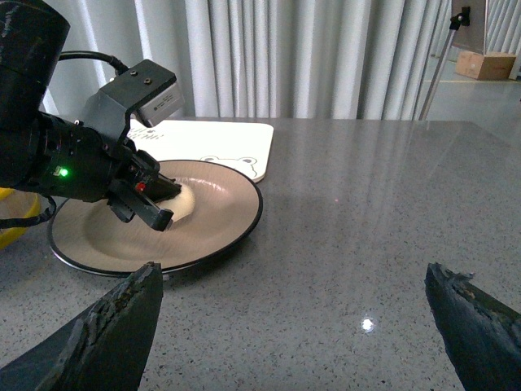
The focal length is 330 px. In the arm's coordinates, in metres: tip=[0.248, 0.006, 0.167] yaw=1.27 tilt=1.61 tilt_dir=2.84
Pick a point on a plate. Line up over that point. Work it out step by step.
Plate: pixel (212, 221)
Spot straight below the gripper: below the picture
Offset right in the picture ≈ -0.069 m
Offset up in the picture ≈ 0.242 m
Picture right, in the arm's axes = (cos(yaw), sin(yaw)) = (cos(1.27), sin(1.27)) = (0.296, 0.955)
Picture up, in the arm's axes = (-sin(yaw), cos(yaw)) = (-0.955, 0.296)
Move = offset right * picture right + offset up * picture up = -0.069 * (0.296, 0.955) + 0.242 * (-0.955, 0.296) = (-0.252, 0.006) m
Goal = tip + move = (0.248, 0.006) + (-0.252, 0.006) = (-0.004, 0.012) m
Distance to move = sqrt((-0.252)^2 + 0.006^2) = 0.252 m
Lined up to begin with (within 0.02 m)? 0.252 >= 0.02, so no
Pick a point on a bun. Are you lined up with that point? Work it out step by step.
Bun: pixel (186, 200)
Spot straight below the gripper: below the picture
Offset right in the picture ≈ -0.092 m
Offset up in the picture ≈ 0.230 m
Picture right, in the arm's axes = (cos(yaw), sin(yaw)) = (cos(1.27), sin(1.27)) = (0.296, 0.955)
Picture up, in the arm's axes = (-sin(yaw), cos(yaw)) = (-0.955, 0.296)
Move = offset right * picture right + offset up * picture up = -0.092 * (0.296, 0.955) + 0.230 * (-0.955, 0.296) = (-0.247, -0.020) m
Goal = tip + move = (0.248, 0.006) + (-0.247, -0.020) = (0.001, -0.014) m
Distance to move = sqrt((-0.247)^2 + (-0.020)^2) = 0.248 m
Lined up (within 0.02 m)? 0.248 >= 0.02, so no
